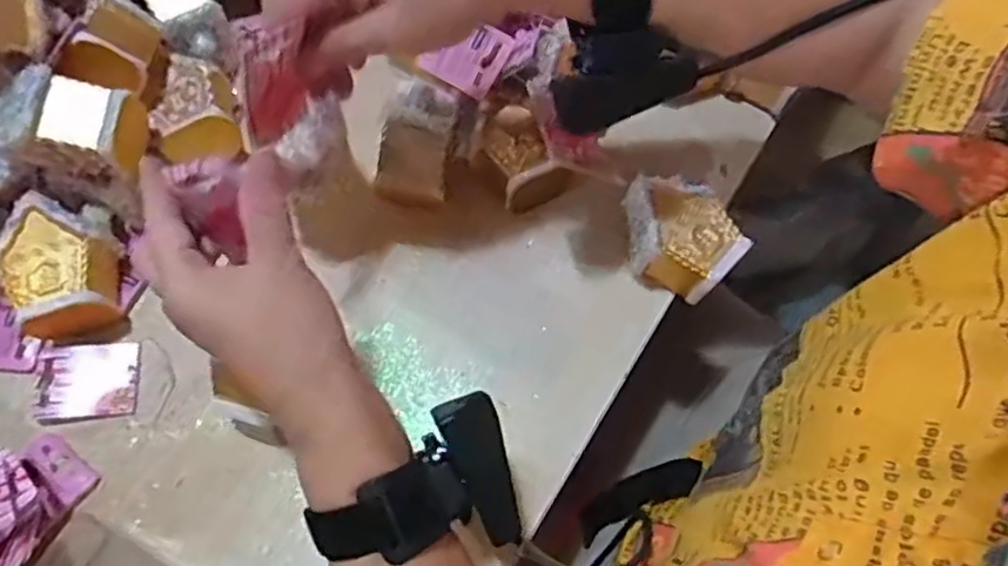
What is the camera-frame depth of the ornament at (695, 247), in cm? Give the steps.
Opposite edges: (626, 190), (724, 277)
Actual size across the line of sight ≈ 8.8 cm
Size in pixels = sqrt((724 - 626)^2 + (277 - 190)^2) = 131 px
Focal length ≈ 720 px
Depth = focal length * actual size / size in pixels = 720 * 8.8 / 131 = 48.4 cm
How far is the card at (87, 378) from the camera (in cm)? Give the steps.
Opposite edges: (38, 382), (139, 382)
Actual size across the line of sight ≈ 6.4 cm
Size in pixels = 139 - 38 = 101 px
Depth = focal length * actual size / size in pixels = 720 * 6.4 / 101 = 45.6 cm
